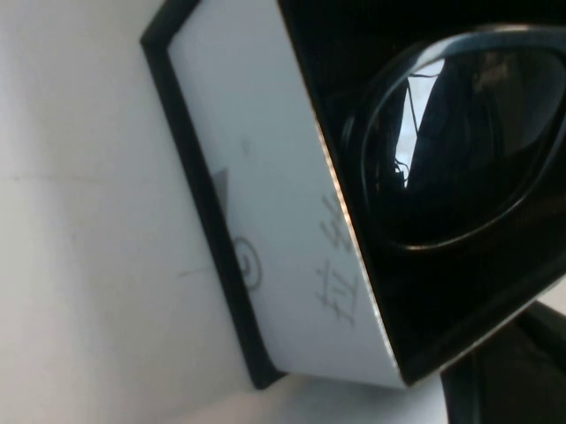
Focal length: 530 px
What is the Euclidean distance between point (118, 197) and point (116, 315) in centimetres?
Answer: 2.0 cm
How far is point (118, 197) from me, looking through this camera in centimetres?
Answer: 9.2 cm
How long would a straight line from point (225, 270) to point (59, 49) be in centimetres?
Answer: 4.7 cm
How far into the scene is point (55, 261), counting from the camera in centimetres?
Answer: 8.5 cm
